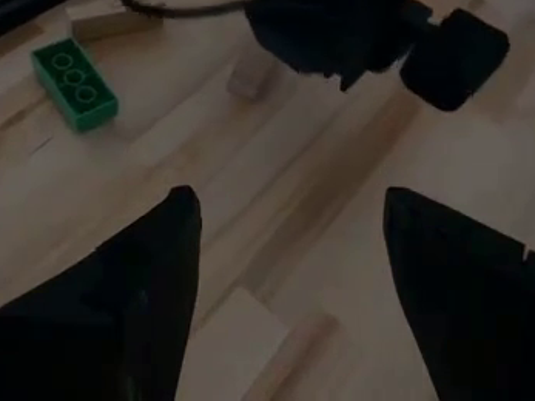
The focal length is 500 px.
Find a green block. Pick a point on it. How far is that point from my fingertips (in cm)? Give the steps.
Where the fingertips would meet: at (299, 215), depth ≈ 11.0 cm
Green block: at (84, 97), depth ≈ 34.5 cm
Ahead = object depth - fingertip depth = 34.5 - 11.0 = 23.5 cm
Right of the fingertips ≈ -12.7 cm
Down from the fingertips ≈ -4.0 cm
Straight-line distance = √(ahead² + right² + down²) = √(23.5² + (-12.7)² + (-4.0)²) = 27.0 cm
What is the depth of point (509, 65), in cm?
49.0
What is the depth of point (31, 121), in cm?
33.9
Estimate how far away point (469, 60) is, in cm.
28.2
